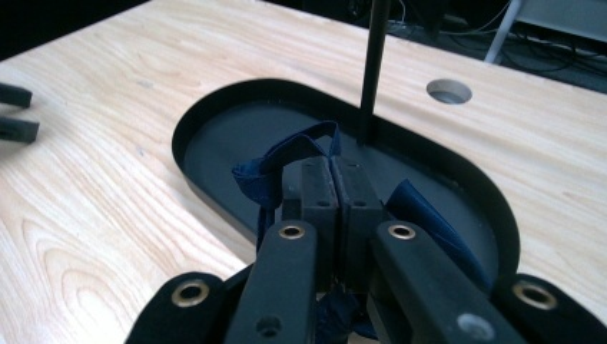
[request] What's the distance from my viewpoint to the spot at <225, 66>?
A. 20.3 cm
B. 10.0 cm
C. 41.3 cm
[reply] C
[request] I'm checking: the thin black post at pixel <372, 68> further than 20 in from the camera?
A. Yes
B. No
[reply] B
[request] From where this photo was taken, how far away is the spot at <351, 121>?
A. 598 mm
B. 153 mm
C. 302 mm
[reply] C
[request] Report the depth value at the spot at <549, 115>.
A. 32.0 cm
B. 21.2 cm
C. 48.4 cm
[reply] A
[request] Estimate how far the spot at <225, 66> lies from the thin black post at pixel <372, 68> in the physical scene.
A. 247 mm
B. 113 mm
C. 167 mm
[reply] A
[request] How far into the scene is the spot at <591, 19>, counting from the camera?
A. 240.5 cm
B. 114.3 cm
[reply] B
